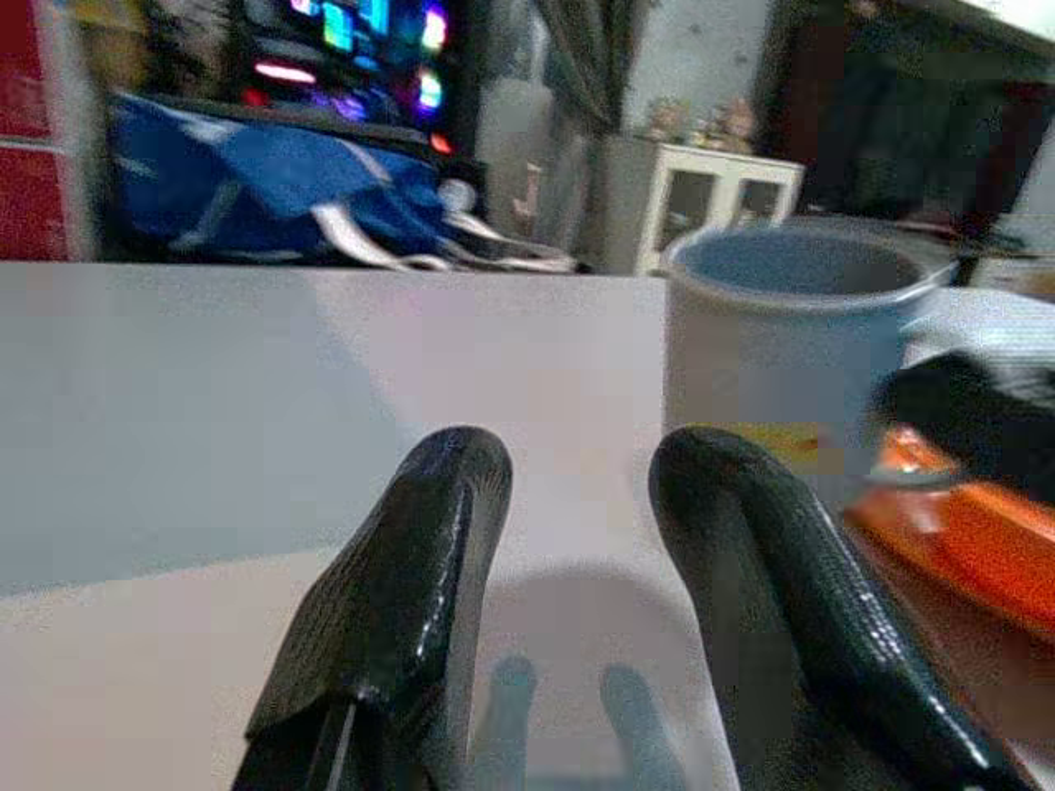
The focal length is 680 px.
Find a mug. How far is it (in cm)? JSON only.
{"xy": [793, 317], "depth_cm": 19.1}
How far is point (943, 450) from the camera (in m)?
0.187
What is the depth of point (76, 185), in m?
0.601
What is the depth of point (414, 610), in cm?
6.1
